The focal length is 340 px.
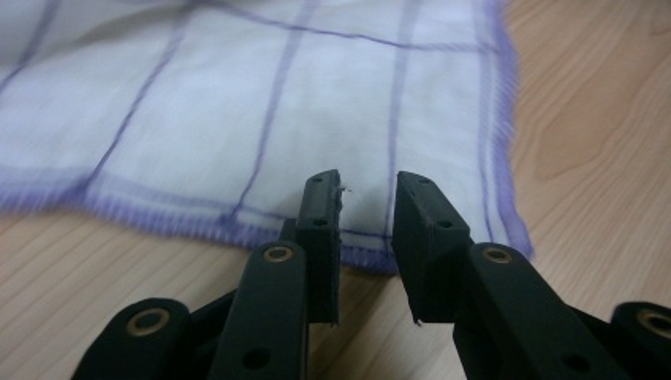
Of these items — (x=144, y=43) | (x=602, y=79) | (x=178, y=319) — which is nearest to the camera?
(x=178, y=319)

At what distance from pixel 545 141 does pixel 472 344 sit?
10.5cm

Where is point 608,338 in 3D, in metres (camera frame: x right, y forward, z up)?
(0.046, 0.058, -0.025)

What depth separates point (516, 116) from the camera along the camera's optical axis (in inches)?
5.61

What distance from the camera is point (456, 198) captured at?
0.122 metres

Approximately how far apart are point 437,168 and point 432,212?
55 mm

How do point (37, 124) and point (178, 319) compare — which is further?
point (37, 124)

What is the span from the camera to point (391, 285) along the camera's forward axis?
0.350 ft

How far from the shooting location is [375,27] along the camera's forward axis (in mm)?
156

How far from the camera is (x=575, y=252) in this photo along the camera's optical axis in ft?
0.388

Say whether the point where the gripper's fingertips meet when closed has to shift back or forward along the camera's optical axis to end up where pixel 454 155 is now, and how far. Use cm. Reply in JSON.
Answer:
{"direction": "forward", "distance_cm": 1.9}

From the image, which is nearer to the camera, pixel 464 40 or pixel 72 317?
pixel 72 317

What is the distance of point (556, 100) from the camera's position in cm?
14.9

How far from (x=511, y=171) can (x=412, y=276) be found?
0.243 ft

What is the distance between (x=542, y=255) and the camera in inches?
4.59

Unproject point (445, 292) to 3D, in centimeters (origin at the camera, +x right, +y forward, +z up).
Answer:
(2.4, 7.5, -2.2)

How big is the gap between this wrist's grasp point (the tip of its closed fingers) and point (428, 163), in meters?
0.032

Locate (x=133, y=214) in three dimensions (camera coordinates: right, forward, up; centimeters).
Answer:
(-6.3, 10.7, -0.8)

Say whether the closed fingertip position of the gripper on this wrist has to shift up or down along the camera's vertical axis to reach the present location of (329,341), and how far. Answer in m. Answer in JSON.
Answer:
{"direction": "down", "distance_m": 0.041}

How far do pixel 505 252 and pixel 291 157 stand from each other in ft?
0.252

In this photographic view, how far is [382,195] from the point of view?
0.120 metres

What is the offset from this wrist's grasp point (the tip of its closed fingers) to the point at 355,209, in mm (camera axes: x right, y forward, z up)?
(-3, 4, -5)

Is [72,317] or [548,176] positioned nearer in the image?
[72,317]

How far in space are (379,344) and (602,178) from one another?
0.360ft

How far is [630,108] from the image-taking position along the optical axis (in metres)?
0.152

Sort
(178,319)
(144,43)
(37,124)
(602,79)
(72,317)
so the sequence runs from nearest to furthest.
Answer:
(178,319), (72,317), (37,124), (144,43), (602,79)

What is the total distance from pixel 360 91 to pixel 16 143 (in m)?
0.121
